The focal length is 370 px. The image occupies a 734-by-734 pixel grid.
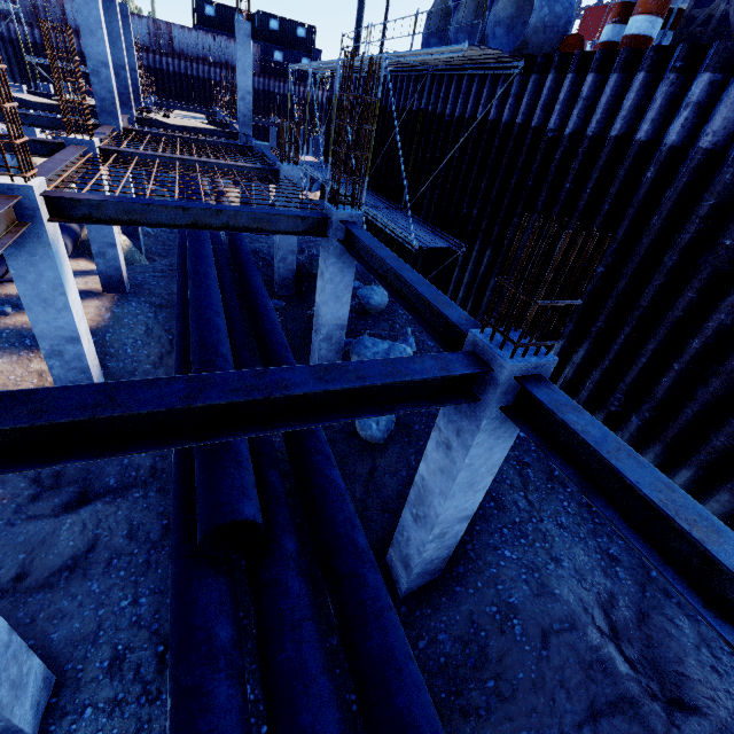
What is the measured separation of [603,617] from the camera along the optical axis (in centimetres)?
496

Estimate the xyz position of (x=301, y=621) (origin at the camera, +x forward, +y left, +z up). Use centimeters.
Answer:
(381, 68, -264)

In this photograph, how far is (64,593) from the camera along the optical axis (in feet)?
17.5

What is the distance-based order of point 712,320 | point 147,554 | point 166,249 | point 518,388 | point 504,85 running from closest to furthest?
point 518,388
point 712,320
point 147,554
point 504,85
point 166,249

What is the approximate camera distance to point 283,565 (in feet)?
13.8

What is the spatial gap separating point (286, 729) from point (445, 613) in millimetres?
2865

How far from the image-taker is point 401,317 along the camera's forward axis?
11711 millimetres

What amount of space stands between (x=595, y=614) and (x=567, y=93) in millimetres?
8976

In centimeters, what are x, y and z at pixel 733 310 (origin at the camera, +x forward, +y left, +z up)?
(520, -519, 80)

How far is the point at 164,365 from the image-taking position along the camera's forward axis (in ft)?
32.1

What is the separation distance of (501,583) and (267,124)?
118ft

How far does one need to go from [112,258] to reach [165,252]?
7.22 metres

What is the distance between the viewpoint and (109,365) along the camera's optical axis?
8.86 m

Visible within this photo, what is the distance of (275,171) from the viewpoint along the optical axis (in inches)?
424

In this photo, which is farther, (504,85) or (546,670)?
(504,85)

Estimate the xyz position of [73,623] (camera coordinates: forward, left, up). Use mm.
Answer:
(5016, 4005, -3503)

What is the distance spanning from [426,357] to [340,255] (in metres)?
4.71

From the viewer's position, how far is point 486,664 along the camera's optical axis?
479 centimetres

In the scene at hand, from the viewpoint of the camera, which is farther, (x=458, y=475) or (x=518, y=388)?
(x=458, y=475)

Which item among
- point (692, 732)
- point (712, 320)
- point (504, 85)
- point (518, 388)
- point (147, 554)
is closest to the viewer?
point (518, 388)

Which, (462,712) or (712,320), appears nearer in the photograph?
(462,712)

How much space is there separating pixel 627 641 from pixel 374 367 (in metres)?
5.21

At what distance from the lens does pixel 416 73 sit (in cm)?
1138
